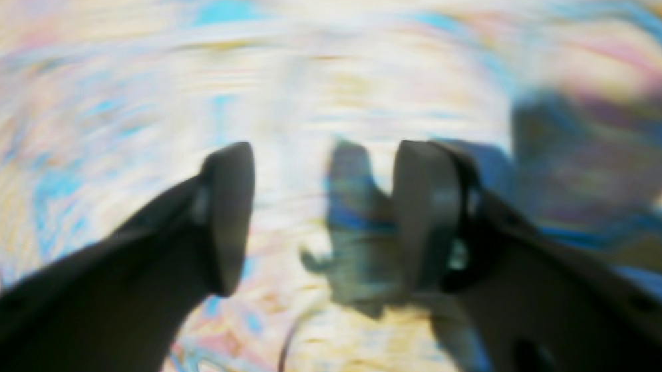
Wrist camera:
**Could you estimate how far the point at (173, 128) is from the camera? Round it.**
~0.21 m.

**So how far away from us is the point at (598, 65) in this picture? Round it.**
~0.10 m.

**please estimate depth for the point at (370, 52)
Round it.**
~0.14 m.

